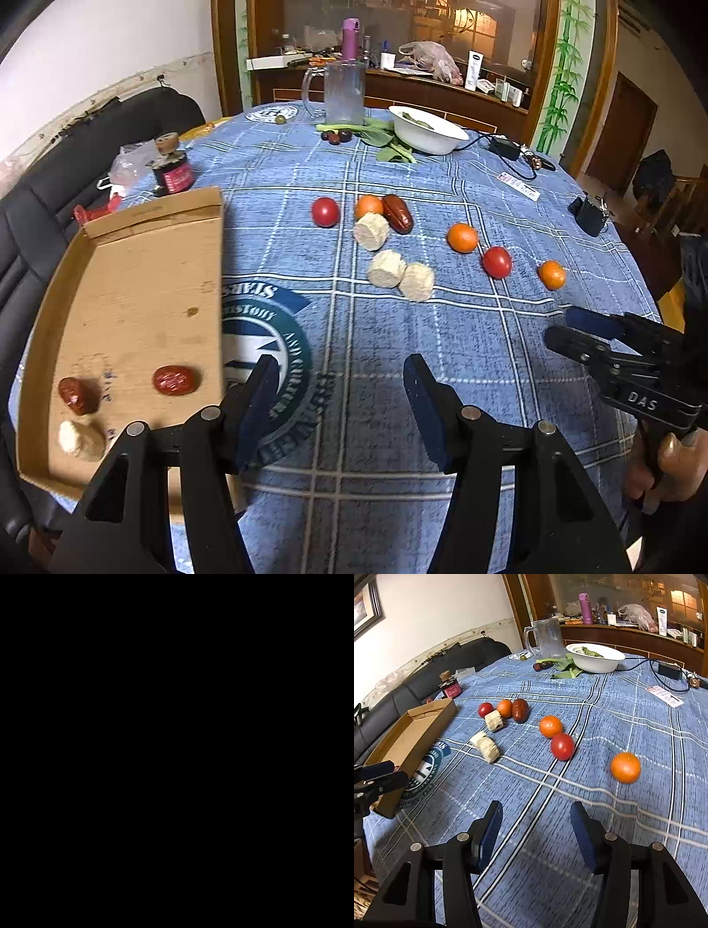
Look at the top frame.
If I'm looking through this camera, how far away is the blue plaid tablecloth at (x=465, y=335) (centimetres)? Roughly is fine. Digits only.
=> 20
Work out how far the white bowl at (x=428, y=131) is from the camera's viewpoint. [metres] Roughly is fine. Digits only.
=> 0.36
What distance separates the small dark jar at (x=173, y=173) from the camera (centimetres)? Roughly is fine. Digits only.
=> 30
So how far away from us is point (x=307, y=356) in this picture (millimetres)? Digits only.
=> 191
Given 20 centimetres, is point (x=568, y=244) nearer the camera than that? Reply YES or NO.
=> NO
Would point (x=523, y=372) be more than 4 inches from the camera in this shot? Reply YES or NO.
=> YES
